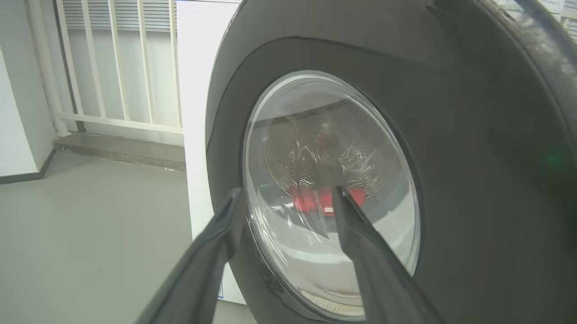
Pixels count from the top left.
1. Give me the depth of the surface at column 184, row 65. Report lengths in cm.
38.8 centimetres
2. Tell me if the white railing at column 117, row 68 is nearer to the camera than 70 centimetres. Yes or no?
no
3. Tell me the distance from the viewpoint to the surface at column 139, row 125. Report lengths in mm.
1393 millimetres
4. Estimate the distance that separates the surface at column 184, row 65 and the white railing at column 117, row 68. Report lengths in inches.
49.7 inches
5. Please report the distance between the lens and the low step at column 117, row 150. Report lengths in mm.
1392 millimetres
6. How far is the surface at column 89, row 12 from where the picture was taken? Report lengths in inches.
44.7 inches
